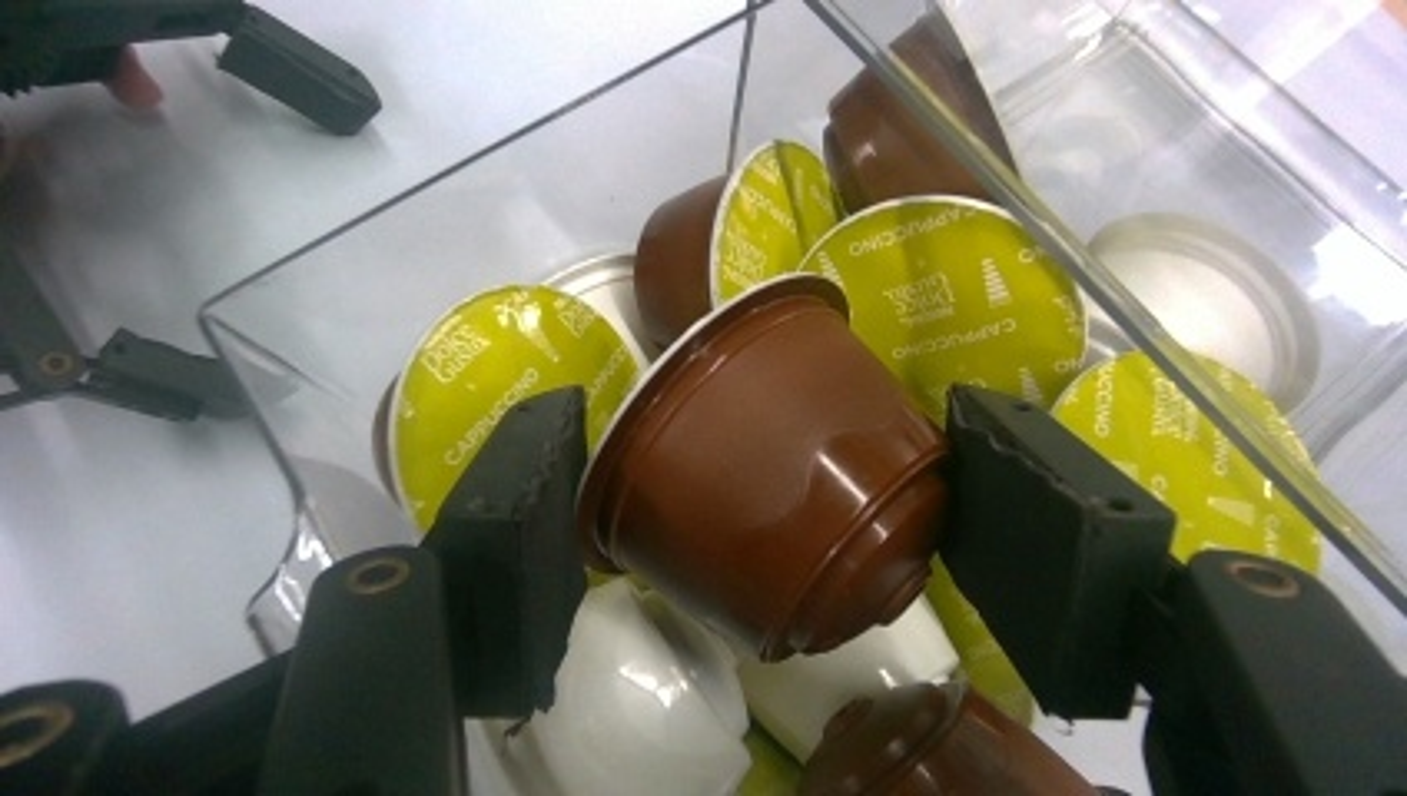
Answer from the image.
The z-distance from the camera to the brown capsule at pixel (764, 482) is 8.1 cm.
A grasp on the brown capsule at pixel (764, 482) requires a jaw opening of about 4.1 cm.
